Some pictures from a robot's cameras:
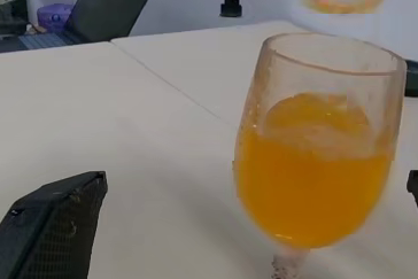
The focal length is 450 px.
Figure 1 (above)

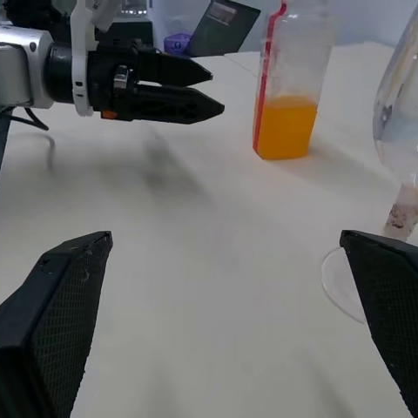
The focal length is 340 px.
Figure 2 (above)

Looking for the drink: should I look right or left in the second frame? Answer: Right.
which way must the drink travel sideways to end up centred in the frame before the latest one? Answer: Left.
